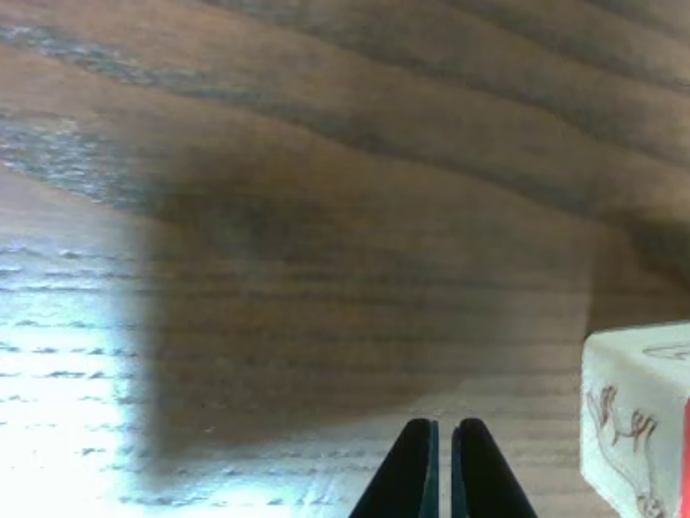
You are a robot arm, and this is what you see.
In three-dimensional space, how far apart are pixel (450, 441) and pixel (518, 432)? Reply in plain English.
I'd say 1.4 centimetres.
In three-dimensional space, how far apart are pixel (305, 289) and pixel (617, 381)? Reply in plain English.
I'd say 5.6 centimetres.
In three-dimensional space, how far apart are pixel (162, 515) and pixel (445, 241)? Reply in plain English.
I'd say 6.5 centimetres.
